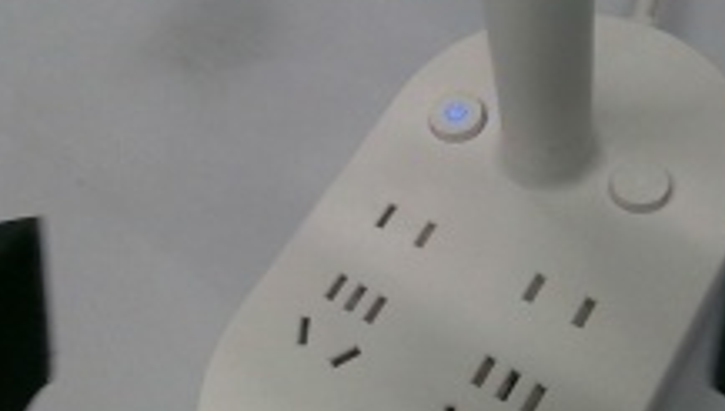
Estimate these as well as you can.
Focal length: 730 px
### Is pixel column 25, row 81 or is pixel column 679, row 81 the farther one from the camera?
pixel column 25, row 81

### Which is nearer to us in this shot, pixel column 512, row 392 or the small blue-lit button?
pixel column 512, row 392

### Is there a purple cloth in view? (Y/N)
N

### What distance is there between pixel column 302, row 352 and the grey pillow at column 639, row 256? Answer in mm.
can't see any grey pillow

### Is the gap between the camera and pixel column 693, row 322 smaller than 80 millimeters? (Y/N)
N

